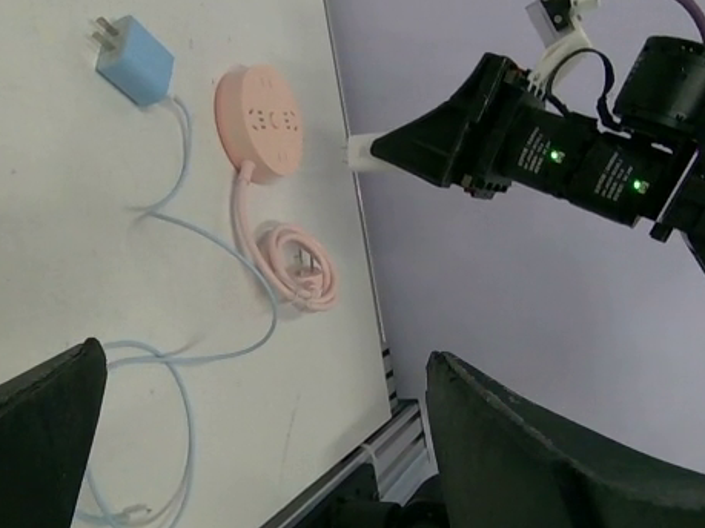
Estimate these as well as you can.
From the viewpoint of this photo, the plug at (134, 62) is 15.5 inches away.
The physical width of the plug at (134, 62) comes out to 2.3 inches.
